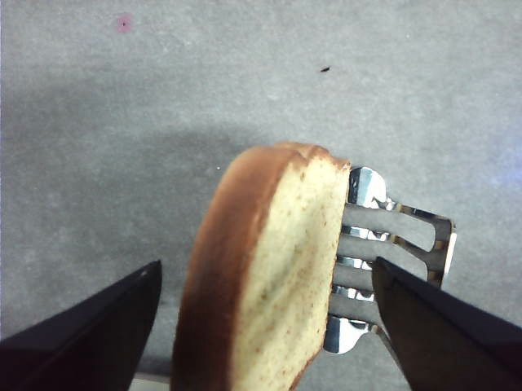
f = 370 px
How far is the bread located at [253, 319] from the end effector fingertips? Approx. 1.2 inches
